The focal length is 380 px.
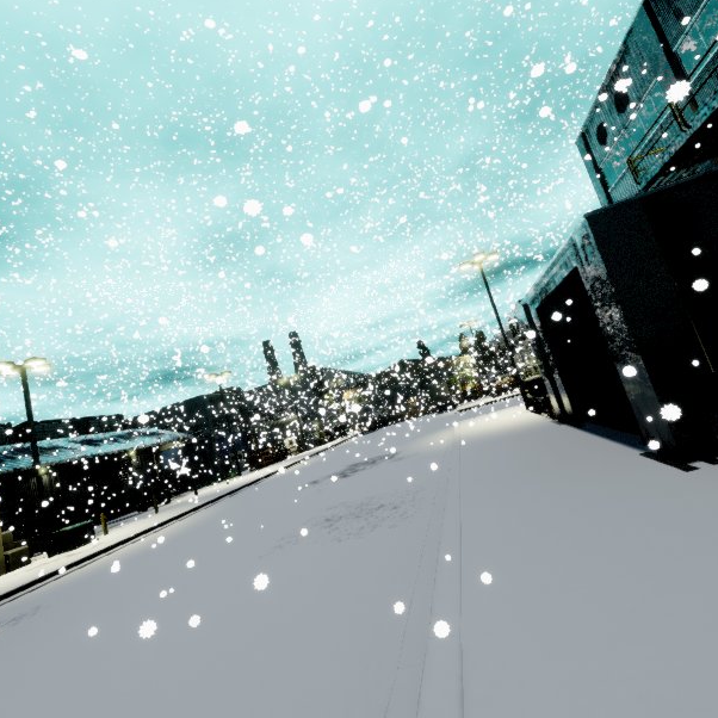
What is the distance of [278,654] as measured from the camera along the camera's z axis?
4999mm

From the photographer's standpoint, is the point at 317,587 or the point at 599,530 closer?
the point at 599,530

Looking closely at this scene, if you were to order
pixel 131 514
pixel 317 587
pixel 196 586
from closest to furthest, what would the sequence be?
pixel 317 587, pixel 196 586, pixel 131 514

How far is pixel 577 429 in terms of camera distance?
12356 millimetres

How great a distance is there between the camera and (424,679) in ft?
10.9

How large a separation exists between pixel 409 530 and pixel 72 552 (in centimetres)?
1865

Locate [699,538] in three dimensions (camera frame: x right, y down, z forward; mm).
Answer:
(3855, 2029, 4229)

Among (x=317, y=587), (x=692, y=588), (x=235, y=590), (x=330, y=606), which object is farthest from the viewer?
(x=235, y=590)

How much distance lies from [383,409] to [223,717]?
6191cm

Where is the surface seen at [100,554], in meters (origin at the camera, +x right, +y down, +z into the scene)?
(-10.98, 8.32, 16.66)

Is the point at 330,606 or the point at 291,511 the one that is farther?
the point at 291,511

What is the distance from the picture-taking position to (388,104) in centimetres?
801

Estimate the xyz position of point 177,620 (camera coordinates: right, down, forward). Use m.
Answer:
(-3.32, 4.80, 7.13)

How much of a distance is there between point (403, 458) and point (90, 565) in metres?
13.8

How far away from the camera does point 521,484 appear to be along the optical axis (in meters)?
8.24

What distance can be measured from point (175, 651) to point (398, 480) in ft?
30.6

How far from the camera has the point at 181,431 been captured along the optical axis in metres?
46.5

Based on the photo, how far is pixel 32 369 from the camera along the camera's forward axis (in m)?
21.0

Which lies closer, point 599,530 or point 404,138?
point 599,530

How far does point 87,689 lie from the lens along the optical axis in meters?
5.58

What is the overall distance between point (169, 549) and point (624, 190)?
1072 inches

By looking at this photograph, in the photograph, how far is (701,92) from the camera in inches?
534

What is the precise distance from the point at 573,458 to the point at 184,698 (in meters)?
8.66
